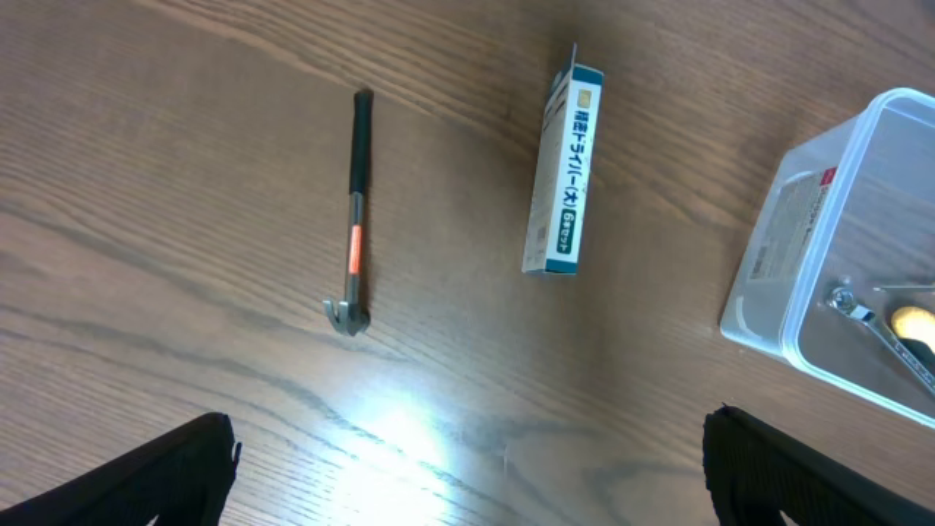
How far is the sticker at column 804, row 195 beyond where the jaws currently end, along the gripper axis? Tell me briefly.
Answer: Roughly 9.7 inches ahead of the tips.
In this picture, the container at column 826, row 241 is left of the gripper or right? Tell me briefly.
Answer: Right, as far as I can tell.
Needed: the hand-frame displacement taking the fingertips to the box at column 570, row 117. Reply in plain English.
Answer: 2.5 inches to the right, 0.9 inches up and 9.4 inches forward, relative to the hand.
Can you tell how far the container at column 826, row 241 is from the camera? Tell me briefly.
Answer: 11.2 inches.
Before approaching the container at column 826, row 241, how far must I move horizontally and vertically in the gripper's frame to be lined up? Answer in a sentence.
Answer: The alignment correction needed for the container at column 826, row 241 in the end effector's frame is 8.5 inches to the right and 1.6 inches down.
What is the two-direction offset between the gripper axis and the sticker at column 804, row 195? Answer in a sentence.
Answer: The in-plane displacement from the gripper axis to the sticker at column 804, row 195 amounts to 9.2 inches to the right and 1.2 inches down.
